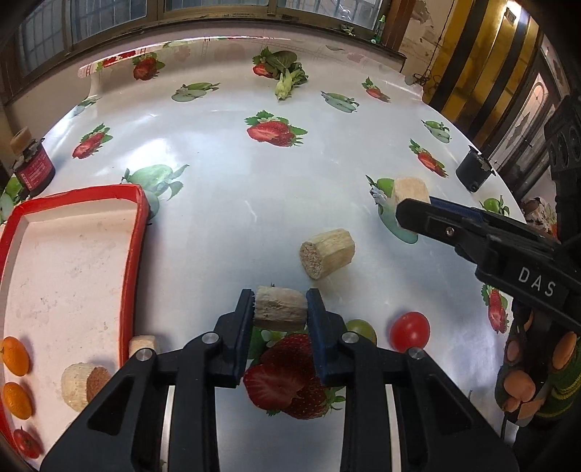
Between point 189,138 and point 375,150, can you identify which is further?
point 375,150

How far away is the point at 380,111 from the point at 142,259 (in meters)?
0.472

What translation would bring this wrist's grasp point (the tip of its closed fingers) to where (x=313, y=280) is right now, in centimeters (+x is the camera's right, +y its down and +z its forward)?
(2.6, -0.3, 3.1)

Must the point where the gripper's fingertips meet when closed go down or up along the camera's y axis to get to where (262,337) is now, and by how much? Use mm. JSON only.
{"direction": "down", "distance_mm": 30}

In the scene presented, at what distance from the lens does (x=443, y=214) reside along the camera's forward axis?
0.099 m

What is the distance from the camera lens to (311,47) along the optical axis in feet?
1.157

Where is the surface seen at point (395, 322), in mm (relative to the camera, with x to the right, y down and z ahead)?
(85, 62, 139)

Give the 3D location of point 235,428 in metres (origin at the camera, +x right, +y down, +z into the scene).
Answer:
(-0.027, 0.118, 0.100)

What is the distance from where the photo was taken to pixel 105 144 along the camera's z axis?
0.216m

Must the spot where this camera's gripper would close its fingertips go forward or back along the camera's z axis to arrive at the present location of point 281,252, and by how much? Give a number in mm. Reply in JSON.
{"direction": "forward", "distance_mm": 39}

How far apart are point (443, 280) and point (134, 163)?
35.1cm

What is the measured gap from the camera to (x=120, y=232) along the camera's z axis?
15.4cm

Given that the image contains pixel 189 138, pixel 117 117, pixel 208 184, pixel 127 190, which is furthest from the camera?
pixel 117 117

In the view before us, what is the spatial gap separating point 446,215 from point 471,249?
0.078 ft

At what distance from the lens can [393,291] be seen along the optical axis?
0.166 meters

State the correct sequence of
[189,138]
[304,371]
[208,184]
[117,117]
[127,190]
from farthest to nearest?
[117,117], [189,138], [208,184], [127,190], [304,371]

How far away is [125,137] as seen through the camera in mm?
226

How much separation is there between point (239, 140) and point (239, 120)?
5.0 cm

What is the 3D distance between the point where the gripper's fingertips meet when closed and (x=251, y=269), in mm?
37

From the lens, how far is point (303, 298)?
116mm

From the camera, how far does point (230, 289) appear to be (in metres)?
0.149

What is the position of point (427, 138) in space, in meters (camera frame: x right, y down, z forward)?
(0.306, -0.205, 0.354)

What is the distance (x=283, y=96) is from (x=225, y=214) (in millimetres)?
250

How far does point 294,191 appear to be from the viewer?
0.205 m

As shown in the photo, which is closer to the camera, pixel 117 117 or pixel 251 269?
pixel 251 269

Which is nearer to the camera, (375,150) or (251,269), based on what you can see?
(251,269)
